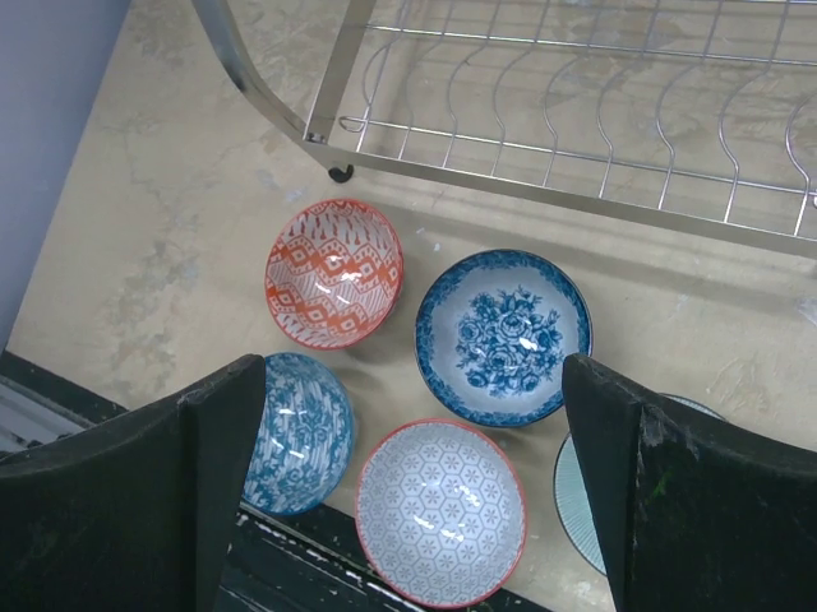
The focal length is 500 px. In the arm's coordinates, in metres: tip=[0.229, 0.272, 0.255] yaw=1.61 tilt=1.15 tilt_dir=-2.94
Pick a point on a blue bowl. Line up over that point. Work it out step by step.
Blue bowl: at (304, 440)
Spot straight below the gripper: (524, 400)
Error right in the image ≈ -0.186 m
Error up in the image ≈ -0.029 m
Image right, in the arm's axes = (cos(yaw), sin(yaw)) = (cos(1.61), sin(1.61)) = (-0.039, 0.999)
Image up, in the arm's axes = (-sin(yaw), cos(yaw)) = (-0.999, -0.039)
Move = error right × image right + error up × image up = -0.186 × (-0.039, 0.999) + (-0.029) × (-0.999, -0.039) = (0.036, -0.185) m
Target = tip + move = (0.229, 0.272) + (0.036, -0.185) = (0.265, 0.087) m
Distance to move = √(0.036² + (-0.185)²) = 0.188 m
Already lined up (within 0.02 m)? 0.188 ≥ 0.02, so no
